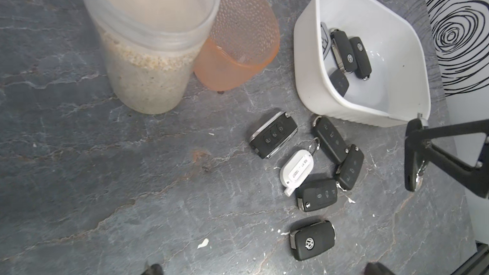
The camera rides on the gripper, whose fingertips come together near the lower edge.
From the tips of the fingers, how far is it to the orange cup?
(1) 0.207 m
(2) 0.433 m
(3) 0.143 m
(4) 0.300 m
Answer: 1
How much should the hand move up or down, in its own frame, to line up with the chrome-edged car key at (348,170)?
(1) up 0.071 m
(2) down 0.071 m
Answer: 2
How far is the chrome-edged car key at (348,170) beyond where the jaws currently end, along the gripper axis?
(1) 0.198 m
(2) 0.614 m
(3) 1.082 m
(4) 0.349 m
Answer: 1
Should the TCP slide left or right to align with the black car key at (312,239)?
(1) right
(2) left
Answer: 1
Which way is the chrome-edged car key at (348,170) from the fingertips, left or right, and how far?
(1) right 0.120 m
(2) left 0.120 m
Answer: 1
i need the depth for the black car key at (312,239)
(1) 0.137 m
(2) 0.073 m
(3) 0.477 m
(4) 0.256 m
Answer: 4
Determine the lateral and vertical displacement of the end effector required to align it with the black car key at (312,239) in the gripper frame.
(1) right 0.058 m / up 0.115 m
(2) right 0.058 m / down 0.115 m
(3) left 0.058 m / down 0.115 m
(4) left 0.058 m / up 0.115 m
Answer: 2
